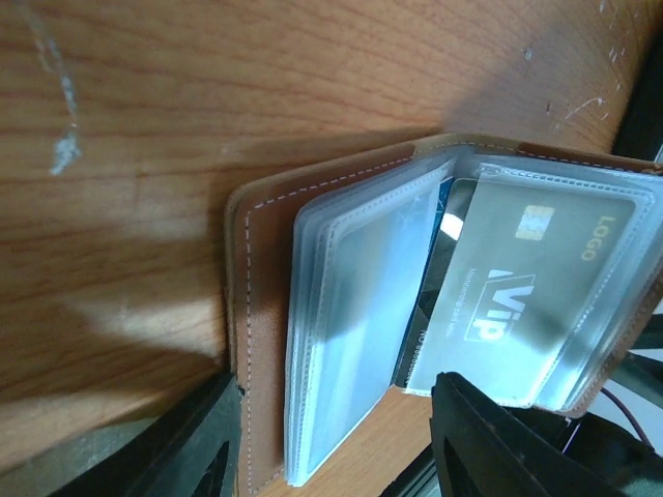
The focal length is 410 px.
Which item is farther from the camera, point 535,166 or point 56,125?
point 535,166

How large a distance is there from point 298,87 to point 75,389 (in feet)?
0.217

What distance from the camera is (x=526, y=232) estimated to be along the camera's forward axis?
0.393 feet

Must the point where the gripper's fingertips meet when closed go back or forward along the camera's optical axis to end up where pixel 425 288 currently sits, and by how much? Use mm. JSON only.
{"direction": "forward", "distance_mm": 36}

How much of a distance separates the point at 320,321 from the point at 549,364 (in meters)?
0.101

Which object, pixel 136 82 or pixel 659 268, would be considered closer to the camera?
pixel 136 82

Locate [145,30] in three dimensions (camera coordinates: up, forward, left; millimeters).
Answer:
(29, 53, 24)

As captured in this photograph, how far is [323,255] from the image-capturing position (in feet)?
0.260

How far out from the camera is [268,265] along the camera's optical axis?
0.083 metres

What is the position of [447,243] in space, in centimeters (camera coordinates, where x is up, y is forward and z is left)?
(0.2, 12.3, -3.6)

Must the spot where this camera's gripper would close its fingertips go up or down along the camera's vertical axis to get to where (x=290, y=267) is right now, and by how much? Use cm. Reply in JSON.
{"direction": "up", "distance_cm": 3.1}

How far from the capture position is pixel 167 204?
0.066 m

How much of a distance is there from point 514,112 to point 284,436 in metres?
0.140

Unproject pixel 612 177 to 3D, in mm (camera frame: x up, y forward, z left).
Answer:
(20, 111, -79)

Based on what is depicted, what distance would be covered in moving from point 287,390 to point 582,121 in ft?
0.751

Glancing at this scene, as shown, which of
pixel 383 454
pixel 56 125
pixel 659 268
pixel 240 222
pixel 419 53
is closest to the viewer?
pixel 56 125

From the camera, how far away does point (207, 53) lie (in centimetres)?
6.0

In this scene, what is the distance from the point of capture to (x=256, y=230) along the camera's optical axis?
76 millimetres

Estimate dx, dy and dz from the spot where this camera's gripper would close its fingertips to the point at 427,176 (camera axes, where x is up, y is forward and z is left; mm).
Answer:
(53, 6, -23)

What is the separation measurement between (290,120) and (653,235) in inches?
4.37

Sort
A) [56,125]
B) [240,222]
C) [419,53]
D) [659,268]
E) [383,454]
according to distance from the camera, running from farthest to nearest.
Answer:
[383,454] → [659,268] → [419,53] → [240,222] → [56,125]

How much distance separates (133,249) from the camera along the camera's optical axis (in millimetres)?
65

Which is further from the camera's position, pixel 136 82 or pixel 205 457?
pixel 205 457

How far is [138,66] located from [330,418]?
0.103 meters

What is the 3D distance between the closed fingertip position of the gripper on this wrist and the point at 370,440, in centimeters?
12.0

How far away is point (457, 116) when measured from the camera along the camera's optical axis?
0.123 meters

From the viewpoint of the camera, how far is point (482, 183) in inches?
4.45
